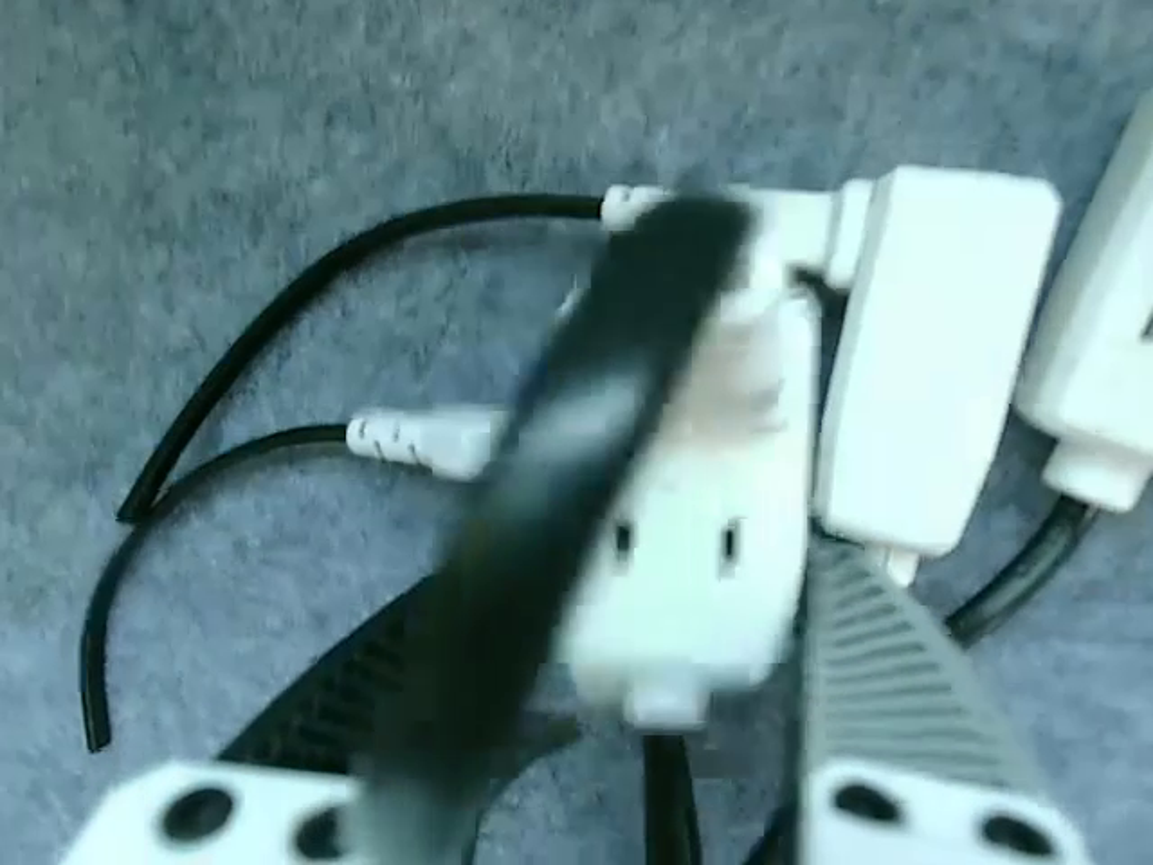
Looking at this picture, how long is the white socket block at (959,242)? 48 millimeters
